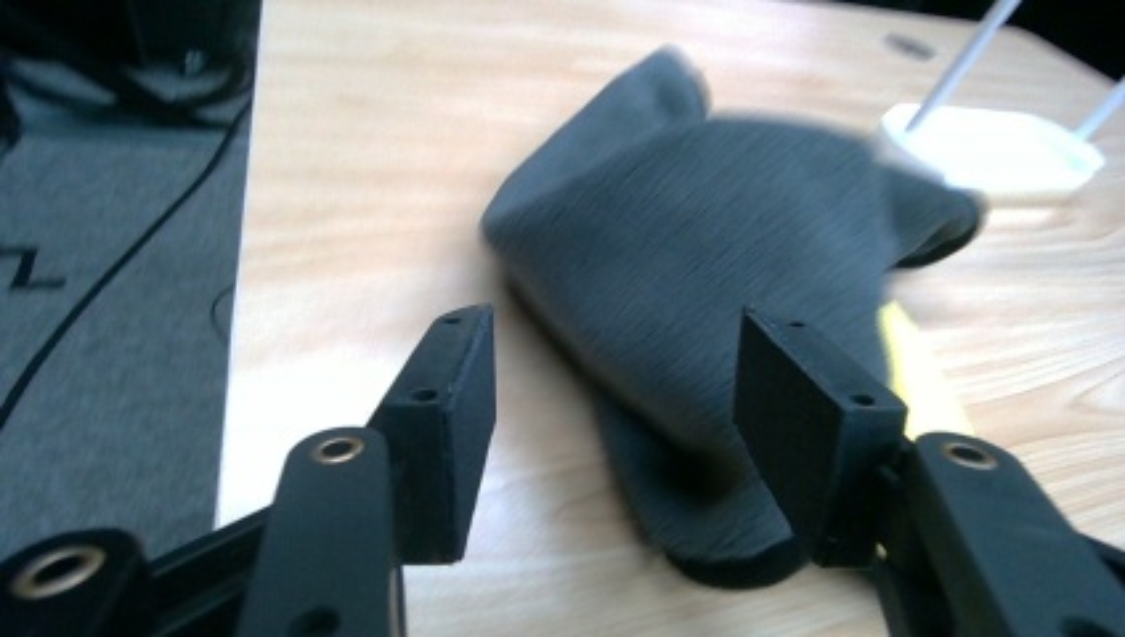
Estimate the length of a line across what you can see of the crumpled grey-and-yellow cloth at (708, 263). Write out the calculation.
Actual size ~ 11.6 cm
Edges: (608, 458), (782, 121)
Apparent size = sqrt((782 - 608)**2 + (458 - 121)**2) = 379 px
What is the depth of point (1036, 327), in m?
0.281
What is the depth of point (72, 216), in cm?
113.5
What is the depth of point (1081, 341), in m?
0.282
